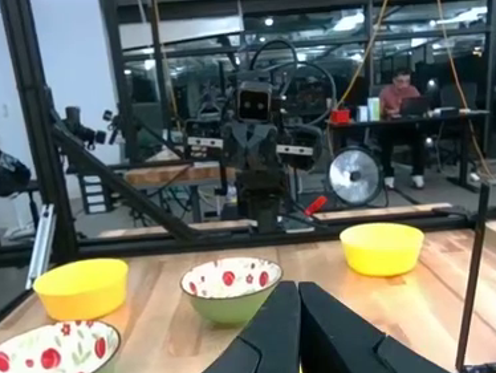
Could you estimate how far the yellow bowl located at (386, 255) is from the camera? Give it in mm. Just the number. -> 592
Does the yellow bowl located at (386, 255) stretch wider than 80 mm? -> yes
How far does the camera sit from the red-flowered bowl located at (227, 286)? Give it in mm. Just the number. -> 572
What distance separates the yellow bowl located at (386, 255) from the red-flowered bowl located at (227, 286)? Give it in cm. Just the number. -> 22.0
